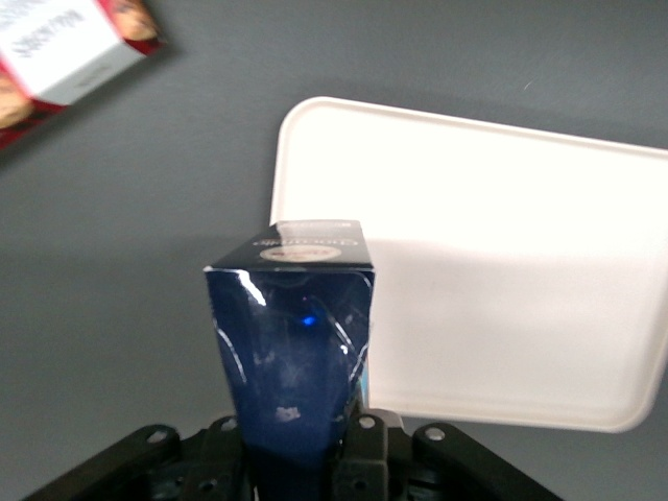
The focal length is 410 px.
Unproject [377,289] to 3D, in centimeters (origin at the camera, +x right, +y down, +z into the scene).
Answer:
(2.9, 2.4, 29.0)

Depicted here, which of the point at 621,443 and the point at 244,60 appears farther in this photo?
the point at 621,443

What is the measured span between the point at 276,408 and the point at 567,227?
0.27 m

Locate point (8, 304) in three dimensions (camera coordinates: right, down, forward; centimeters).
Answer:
(-23.8, 3.5, 29.2)

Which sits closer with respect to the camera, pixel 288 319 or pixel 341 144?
pixel 288 319

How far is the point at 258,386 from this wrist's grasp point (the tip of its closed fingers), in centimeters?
7.4

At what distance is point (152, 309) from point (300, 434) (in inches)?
9.24

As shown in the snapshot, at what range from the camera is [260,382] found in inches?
3.66

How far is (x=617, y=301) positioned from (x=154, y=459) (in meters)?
0.33

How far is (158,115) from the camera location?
0.26m

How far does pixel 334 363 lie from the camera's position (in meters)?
0.09

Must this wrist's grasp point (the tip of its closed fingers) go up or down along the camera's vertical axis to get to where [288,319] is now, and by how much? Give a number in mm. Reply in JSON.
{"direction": "up", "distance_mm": 39}

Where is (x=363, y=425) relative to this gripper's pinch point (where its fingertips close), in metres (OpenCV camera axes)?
(0.020, -0.004, -0.049)

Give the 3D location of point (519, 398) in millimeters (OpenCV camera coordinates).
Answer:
(143, 112, 317)

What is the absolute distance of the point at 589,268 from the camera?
29.7 cm

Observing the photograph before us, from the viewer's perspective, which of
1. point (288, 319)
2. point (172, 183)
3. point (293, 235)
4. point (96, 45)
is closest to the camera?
point (288, 319)

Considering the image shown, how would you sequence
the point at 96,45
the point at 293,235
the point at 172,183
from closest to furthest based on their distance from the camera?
the point at 293,235 < the point at 96,45 < the point at 172,183

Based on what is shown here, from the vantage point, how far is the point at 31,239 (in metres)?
0.28

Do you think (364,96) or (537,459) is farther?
(537,459)

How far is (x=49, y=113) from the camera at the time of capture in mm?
253

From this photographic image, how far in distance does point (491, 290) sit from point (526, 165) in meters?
0.09

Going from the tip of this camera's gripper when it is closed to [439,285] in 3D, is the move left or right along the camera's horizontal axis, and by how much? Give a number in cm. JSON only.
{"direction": "right", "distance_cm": 8.7}

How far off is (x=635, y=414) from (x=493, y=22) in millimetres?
317

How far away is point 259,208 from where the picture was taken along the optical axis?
0.912 feet

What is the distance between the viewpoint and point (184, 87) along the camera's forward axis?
0.26 m

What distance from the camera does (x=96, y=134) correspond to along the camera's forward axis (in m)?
0.26

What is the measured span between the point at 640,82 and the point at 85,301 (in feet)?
1.35
